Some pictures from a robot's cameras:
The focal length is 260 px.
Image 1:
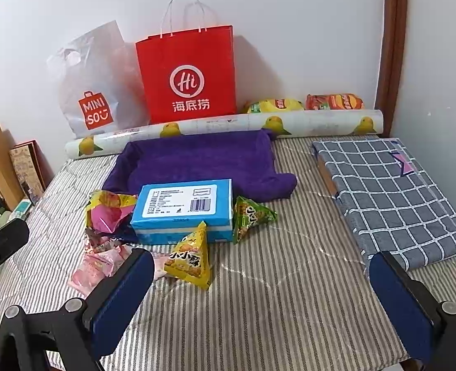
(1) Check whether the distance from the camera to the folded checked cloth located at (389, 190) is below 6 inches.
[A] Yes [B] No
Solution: B
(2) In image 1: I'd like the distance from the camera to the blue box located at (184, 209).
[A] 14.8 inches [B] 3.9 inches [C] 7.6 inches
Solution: A
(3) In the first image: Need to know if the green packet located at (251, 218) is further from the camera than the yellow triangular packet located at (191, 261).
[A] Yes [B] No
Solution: A
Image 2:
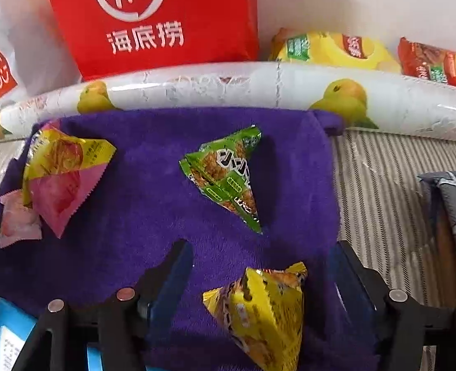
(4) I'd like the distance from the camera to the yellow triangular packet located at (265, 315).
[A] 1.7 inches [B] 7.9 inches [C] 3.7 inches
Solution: C
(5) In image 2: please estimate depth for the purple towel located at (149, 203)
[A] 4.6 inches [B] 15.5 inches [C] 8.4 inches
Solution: C
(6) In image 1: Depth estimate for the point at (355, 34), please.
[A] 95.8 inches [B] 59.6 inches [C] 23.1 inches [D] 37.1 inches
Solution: C
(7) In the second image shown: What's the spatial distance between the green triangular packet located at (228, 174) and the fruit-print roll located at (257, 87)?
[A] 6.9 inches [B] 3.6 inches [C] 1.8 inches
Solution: B
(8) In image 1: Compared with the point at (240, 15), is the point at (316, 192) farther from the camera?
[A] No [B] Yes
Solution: A
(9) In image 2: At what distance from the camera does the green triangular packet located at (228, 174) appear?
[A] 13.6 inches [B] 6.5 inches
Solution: B
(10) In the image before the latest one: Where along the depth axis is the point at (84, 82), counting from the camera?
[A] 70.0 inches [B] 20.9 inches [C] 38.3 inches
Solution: B
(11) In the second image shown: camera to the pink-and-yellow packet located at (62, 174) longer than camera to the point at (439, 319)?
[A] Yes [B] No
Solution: A
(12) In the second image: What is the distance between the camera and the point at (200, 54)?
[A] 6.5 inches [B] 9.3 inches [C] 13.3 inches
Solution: B
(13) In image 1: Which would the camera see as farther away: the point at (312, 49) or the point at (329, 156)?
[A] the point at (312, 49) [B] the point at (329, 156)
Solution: A
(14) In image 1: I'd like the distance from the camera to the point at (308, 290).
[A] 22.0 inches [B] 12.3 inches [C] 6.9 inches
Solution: B
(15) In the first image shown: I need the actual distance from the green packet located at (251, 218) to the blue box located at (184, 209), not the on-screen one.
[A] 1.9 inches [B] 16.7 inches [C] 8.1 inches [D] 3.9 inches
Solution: D
